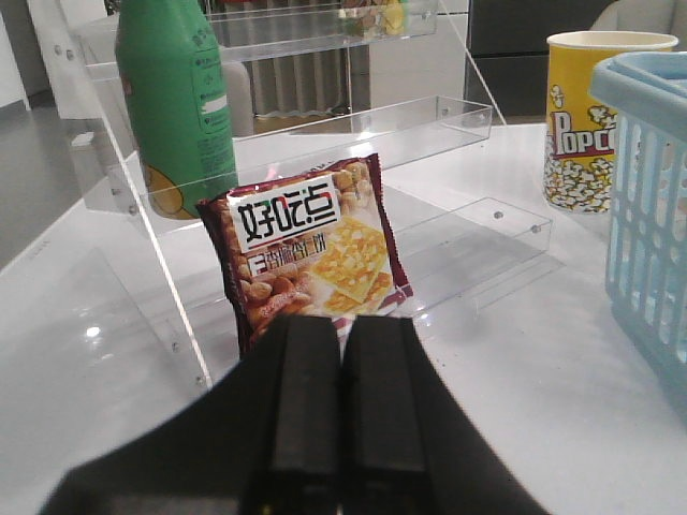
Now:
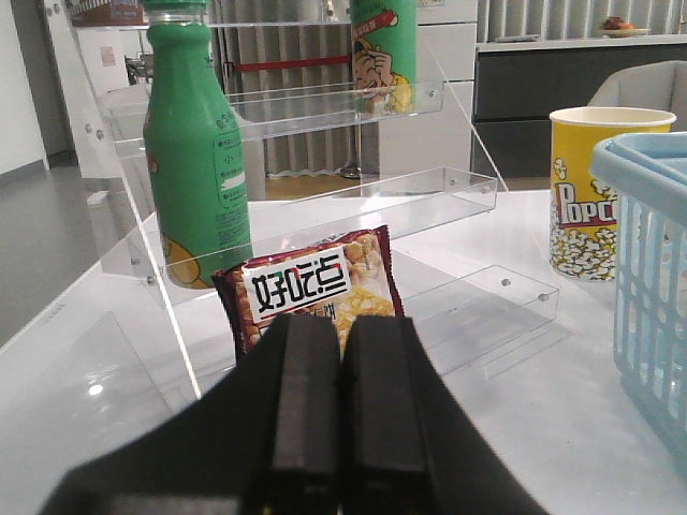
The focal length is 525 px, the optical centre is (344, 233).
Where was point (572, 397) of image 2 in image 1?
[562, 325]
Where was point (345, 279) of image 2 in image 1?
[334, 209]
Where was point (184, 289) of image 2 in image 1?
[168, 219]
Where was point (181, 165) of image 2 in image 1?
[158, 87]
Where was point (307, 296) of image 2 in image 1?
[296, 226]
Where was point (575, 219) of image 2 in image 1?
[571, 149]
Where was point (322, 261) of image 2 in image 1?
[311, 189]
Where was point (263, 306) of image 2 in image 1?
[250, 235]
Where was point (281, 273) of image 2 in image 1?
[268, 201]
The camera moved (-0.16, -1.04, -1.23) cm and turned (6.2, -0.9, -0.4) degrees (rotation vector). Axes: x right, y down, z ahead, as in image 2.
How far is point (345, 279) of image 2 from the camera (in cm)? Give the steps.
In image 1: (334, 209)
Lens distortion: small
Corrected for the turn = (334, 209) rotated by (-6.2, 0.9, 0.4) degrees = (342, 266)
Disparity in y = 266 − 279 = -13 px
Pixels from centre = 266 − 233 = 33 px
Depth = (focal length × move down − pixels from centre × move ahead) ÷ disparity = (525 × (-1.04) − 33 × (-1.23)) ÷ (-13) = (-546 − (-40.59)) ÷ (-13) = -505.41 ÷ (-13) = 38.9 cm
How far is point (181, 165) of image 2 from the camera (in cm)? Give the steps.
In image 1: (158, 87)
Lens distortion: small
Corrected for the turn = (158, 87) rotated by (-6.2, 0.9, 0.4) degrees = (172, 146)
Disparity in y = 146 − 165 = -19 px
Pixels from centre = 146 − 233 = -87 px
Depth = (focal length × move down − pixels from centre × move ahead) ÷ disparity = (525 × (-1.04) − (-87) × (-1.23)) ÷ (-19) = (-546 − 107.01) ÷ (-19) = -653.01 ÷ (-19) = 34.4 cm
